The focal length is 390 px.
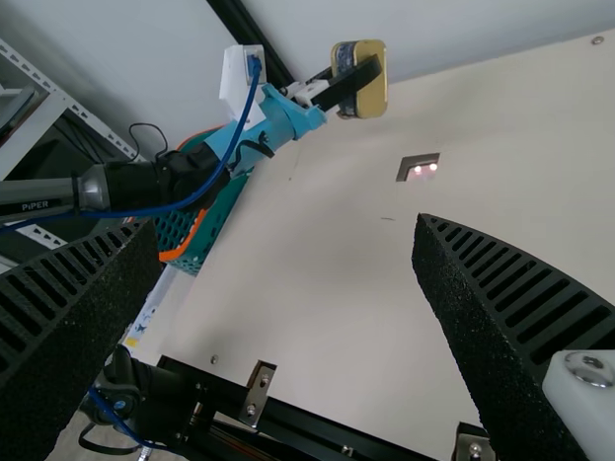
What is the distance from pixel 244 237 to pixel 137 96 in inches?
29.45

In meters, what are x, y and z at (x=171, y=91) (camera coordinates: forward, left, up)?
(1.114, 0.392, 0.401)

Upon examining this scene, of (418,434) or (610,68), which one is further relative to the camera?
(610,68)

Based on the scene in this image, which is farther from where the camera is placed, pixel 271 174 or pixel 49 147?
pixel 49 147

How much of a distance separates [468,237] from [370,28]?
2.422 ft

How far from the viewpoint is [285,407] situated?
494 mm

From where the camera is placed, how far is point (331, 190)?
0.68 metres

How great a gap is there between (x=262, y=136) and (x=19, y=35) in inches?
46.62

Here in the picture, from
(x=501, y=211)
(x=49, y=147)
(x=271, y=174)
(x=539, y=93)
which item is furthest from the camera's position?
(x=49, y=147)

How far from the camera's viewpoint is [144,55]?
102.6cm

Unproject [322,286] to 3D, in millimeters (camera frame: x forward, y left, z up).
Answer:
(567, -22, -82)

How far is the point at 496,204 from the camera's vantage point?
0.49 metres

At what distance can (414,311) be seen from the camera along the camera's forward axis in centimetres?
46.9

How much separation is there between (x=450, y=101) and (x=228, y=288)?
49.2cm

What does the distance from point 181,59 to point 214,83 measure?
99 mm

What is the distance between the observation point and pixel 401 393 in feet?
1.39

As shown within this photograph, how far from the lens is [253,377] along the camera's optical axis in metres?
0.54

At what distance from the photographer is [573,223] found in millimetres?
423

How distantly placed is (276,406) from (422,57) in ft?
2.15

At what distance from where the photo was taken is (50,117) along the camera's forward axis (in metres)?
1.13

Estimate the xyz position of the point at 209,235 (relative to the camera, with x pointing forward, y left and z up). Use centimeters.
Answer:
(78.3, 19.7, -1.0)

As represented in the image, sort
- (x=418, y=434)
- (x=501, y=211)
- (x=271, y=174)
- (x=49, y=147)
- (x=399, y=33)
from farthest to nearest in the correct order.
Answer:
1. (x=49, y=147)
2. (x=271, y=174)
3. (x=399, y=33)
4. (x=501, y=211)
5. (x=418, y=434)

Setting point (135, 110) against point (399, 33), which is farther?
point (135, 110)
